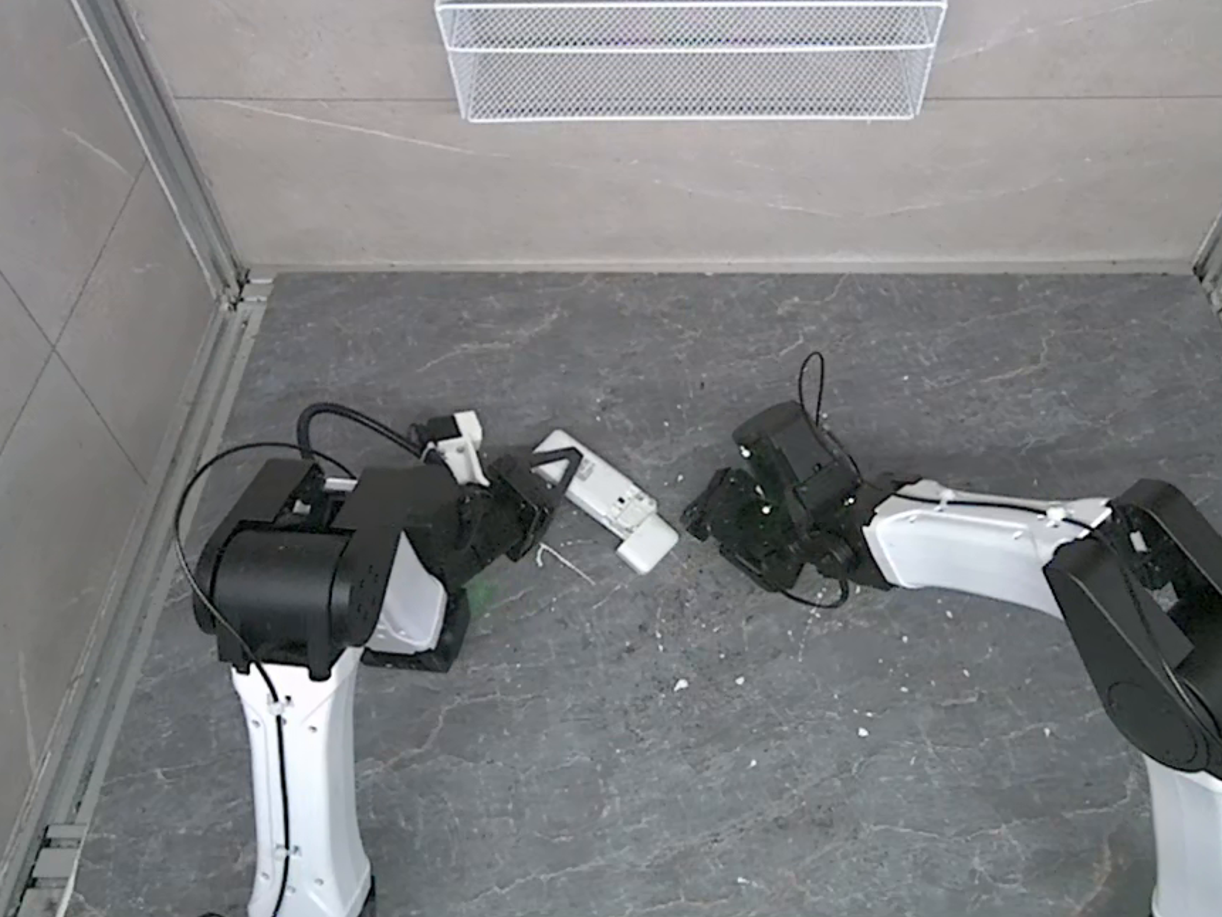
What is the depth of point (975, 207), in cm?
119.5
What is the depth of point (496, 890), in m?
0.807
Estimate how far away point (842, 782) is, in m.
0.861
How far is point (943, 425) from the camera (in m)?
1.092
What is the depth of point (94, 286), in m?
0.997
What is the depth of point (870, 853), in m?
0.825
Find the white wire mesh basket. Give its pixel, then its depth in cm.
(839, 33), 90.2 cm
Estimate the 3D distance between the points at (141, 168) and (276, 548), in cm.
67.6
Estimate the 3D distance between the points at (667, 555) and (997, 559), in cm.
42.4
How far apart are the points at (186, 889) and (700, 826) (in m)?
0.405
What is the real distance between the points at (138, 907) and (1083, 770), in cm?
76.4
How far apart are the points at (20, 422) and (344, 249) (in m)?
0.437
